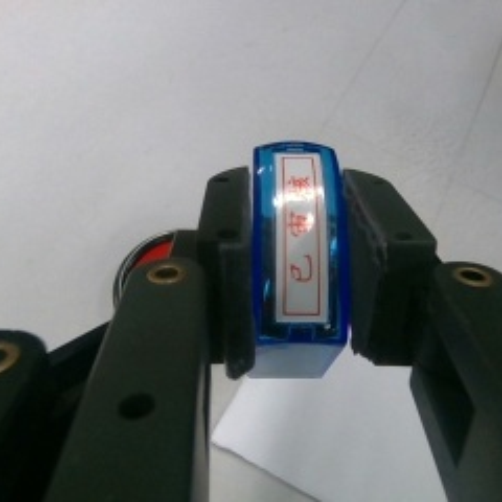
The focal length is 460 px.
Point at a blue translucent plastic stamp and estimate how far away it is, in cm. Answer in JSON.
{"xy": [298, 256], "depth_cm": 10.3}
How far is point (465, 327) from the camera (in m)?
0.067
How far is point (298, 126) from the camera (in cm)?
30.9
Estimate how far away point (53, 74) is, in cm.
31.5
